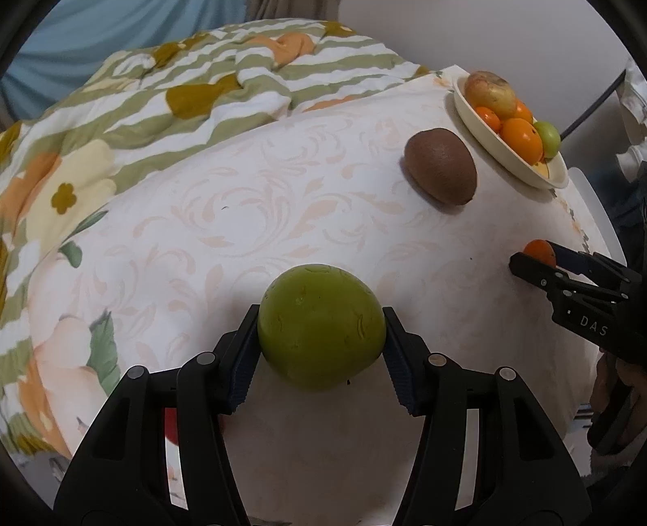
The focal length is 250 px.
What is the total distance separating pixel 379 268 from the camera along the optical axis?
0.482ft

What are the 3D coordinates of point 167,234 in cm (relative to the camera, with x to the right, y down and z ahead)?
(-9.8, -1.6, 13.6)

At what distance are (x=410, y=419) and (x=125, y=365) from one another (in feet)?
0.550

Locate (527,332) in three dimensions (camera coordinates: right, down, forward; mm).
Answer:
(162, 59, 145)

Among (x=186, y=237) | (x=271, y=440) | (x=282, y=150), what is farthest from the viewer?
(x=282, y=150)

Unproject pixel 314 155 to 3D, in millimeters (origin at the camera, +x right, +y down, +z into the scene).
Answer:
(-7, -78, 171)

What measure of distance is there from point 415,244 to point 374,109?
5.68 inches

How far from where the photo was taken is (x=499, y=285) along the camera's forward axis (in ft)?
0.509

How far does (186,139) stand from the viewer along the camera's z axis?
386 millimetres

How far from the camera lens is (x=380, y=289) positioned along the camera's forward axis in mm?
143

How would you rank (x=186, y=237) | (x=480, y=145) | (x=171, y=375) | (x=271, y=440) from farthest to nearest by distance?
(x=480, y=145), (x=186, y=237), (x=271, y=440), (x=171, y=375)

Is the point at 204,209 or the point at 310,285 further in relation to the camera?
the point at 204,209

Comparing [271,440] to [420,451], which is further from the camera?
[271,440]

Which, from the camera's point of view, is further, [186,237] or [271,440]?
[186,237]

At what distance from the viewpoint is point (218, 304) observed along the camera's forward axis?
0.416 feet

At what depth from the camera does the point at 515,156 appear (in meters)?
0.170

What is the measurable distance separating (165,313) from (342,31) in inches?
41.85

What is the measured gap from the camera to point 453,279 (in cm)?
15.1

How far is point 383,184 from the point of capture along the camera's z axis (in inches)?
6.71

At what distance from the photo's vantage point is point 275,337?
83 mm

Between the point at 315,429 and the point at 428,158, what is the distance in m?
0.178

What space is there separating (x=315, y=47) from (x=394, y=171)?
73.8 cm

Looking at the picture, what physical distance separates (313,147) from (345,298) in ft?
0.434
